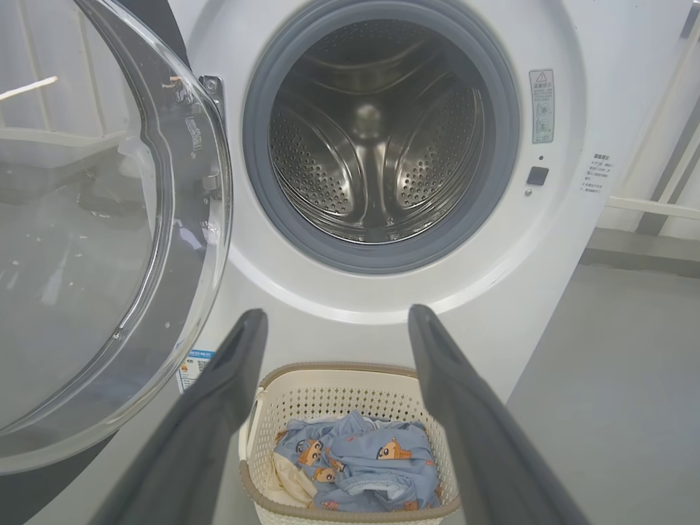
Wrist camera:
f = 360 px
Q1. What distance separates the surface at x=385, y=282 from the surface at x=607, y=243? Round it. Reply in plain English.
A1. About 122cm.

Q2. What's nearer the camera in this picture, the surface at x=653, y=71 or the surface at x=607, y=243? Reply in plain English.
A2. That's the surface at x=653, y=71.

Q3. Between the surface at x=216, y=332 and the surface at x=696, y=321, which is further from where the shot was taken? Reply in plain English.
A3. The surface at x=696, y=321 is further away.

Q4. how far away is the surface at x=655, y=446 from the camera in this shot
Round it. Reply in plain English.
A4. I'd say 65cm.

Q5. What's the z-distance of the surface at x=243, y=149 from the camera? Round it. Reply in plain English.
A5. 42cm.

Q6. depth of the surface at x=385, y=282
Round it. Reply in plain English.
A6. 53cm or so.

